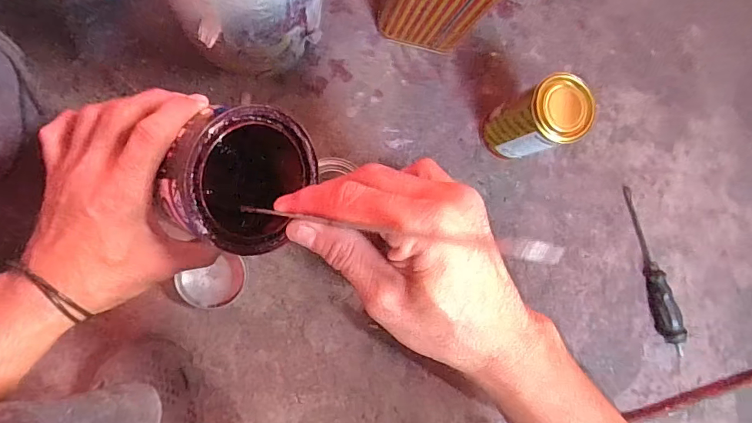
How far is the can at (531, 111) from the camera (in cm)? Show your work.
Edge pixels: (490, 151), (590, 89)
Physical size across the line of sight ≈ 13.5 cm
Apparent size = √((590 - 490)² + (151 - 89)²) = 118 px
Focal length ≈ 450 px
Distance from the camera = focal length × physical size / apparent size = 450 × 13.5 / 118 = 51.5 cm
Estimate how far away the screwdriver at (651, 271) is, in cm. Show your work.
Edge pixels: (627, 185), (679, 356)
Physical size across the line of sight ≈ 24.0 cm
Apparent size = √((679 - 627)² + (356 - 185)²) = 179 px
Distance from the camera = focal length × physical size / apparent size = 450 × 24.0 / 179 = 60.3 cm
